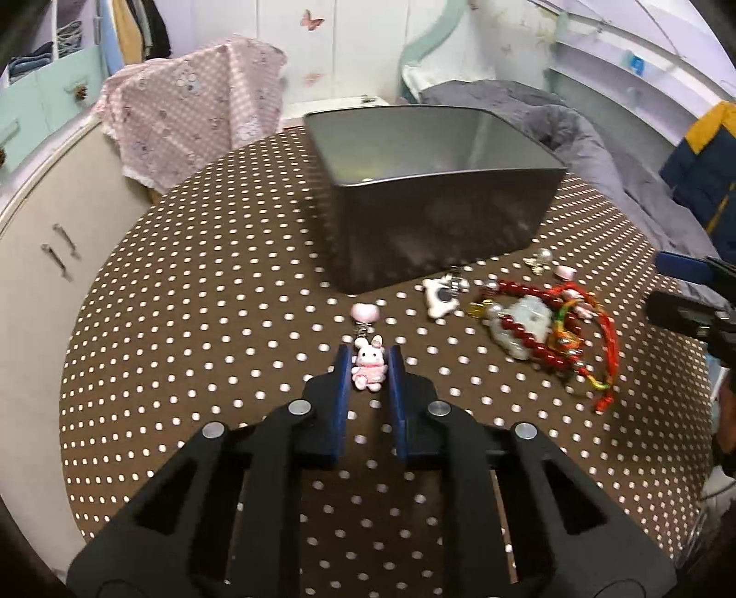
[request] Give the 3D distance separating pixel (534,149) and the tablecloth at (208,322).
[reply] Around 0.223 m.
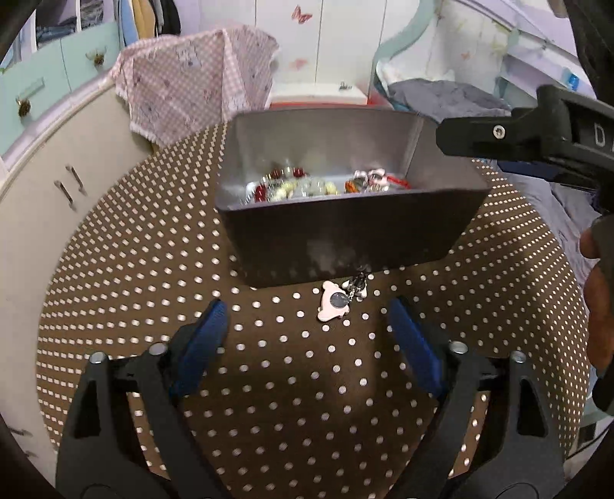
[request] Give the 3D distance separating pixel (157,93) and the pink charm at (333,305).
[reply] Around 0.982 m.
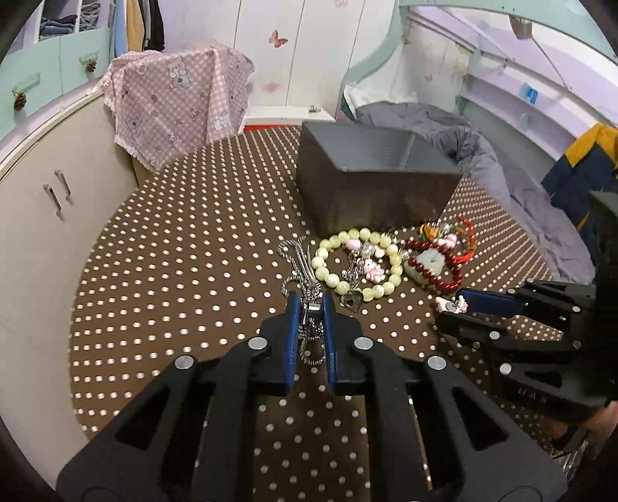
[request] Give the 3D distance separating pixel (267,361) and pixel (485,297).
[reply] Around 0.162 m.
